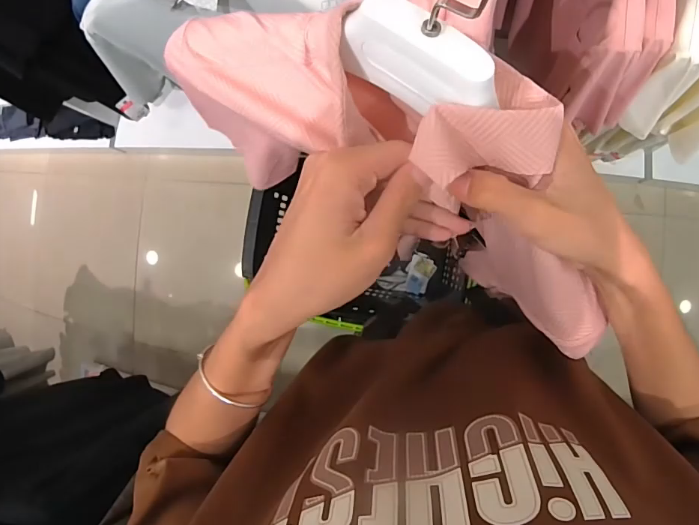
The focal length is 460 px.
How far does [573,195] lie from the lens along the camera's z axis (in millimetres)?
227

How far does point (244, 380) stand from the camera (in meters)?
0.290

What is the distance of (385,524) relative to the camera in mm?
196

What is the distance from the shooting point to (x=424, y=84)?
232 mm

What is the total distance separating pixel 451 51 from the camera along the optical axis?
0.209 metres

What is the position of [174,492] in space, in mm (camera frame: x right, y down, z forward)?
(-121, 157, 268)

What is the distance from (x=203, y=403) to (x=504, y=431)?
19.8 cm

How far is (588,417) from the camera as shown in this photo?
0.900 ft

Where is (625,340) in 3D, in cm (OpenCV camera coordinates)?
(18.9, 5.8, 27.4)

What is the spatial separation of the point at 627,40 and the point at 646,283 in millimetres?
344

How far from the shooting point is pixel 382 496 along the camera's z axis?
0.699 ft

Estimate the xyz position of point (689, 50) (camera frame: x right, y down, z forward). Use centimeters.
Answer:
(40.1, -24.5, 39.0)

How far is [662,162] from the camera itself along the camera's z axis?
1161 millimetres

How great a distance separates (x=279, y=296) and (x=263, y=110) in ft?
0.472

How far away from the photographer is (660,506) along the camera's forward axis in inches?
7.06
